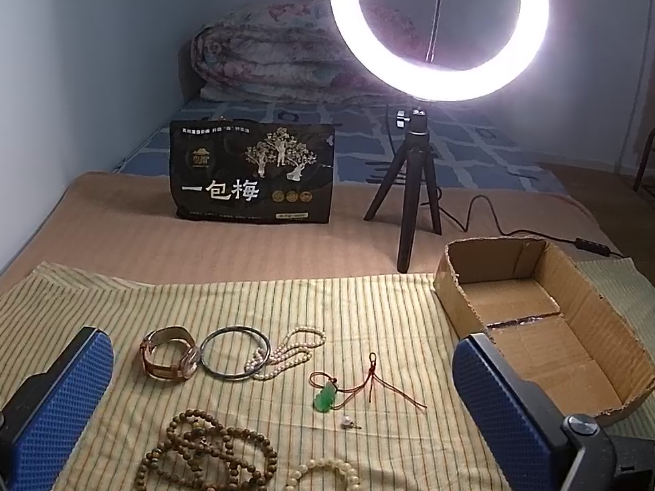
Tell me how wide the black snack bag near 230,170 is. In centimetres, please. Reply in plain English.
Width-wise, the black snack bag near 230,170 comes in at 14.8 cm.
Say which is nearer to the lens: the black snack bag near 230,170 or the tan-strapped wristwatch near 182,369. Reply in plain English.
Of the black snack bag near 230,170 and the tan-strapped wristwatch near 182,369, the lower depth value goes to the tan-strapped wristwatch.
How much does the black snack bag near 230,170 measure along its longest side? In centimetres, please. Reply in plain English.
The length of the black snack bag near 230,170 is about 23.4 cm.
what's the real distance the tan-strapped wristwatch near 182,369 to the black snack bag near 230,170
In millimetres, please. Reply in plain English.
Measured in 3D, the distance from the tan-strapped wristwatch near 182,369 to the black snack bag near 230,170 is 312 mm.
